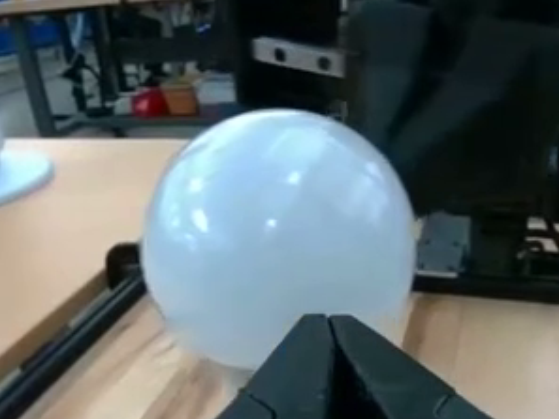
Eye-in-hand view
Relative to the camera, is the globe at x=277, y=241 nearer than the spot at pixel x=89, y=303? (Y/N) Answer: Y
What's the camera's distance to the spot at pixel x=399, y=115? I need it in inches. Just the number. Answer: 7
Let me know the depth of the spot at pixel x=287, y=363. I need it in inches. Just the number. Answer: 3
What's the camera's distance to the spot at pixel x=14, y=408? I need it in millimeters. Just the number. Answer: 499
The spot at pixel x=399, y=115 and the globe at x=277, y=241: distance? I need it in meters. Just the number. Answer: 0.08
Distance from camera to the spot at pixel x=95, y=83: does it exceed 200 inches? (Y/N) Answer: N
